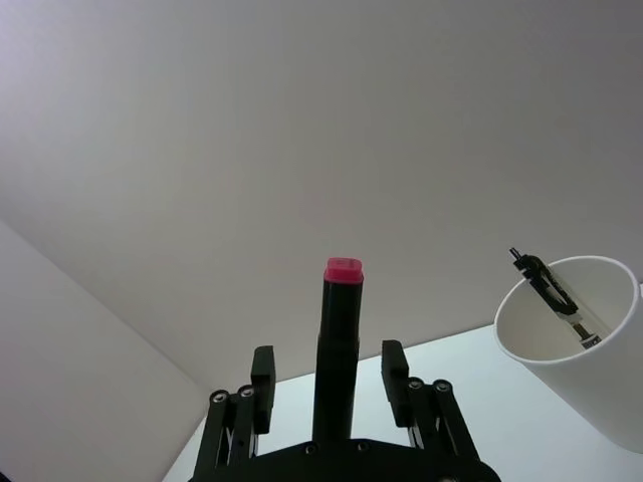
Query: am i right that the spot at (368, 349) is further from camera than the spot at (333, 76)
(yes/no)
Result: yes
Query: am i right that the spot at (34, 122) is further from camera than the spot at (198, 16)
(yes/no)
Result: yes
Query: am i right that the spot at (233, 431) is further from camera than the spot at (499, 111)
(yes/no)
Result: no
